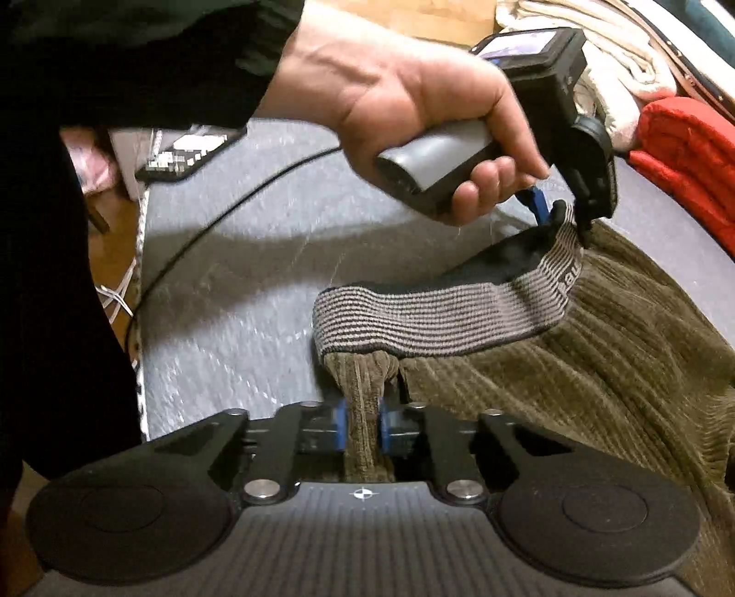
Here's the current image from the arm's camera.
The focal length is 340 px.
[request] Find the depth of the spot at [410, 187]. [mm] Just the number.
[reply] 188
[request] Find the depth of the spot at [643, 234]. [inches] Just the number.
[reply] 17.8
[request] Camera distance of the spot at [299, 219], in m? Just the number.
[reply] 0.300
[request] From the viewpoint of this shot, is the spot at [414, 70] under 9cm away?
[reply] no
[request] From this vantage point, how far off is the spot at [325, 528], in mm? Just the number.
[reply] 48
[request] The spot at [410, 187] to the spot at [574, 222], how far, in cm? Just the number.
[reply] 18.6
